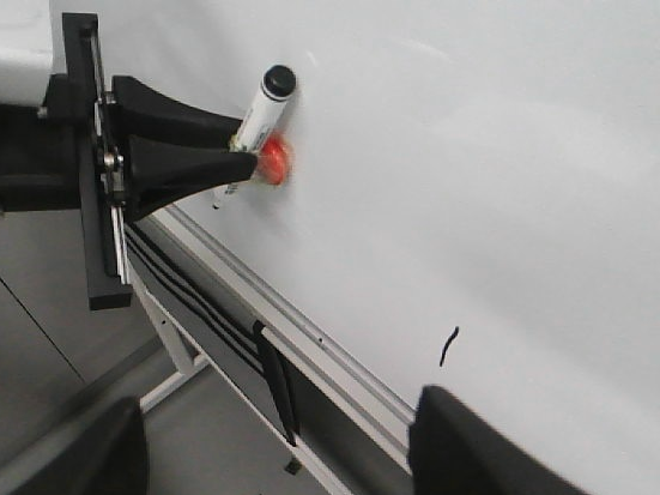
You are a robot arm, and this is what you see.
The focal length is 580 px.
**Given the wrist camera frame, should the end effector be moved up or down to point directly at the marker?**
Up.

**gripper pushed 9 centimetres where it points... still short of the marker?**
Yes.

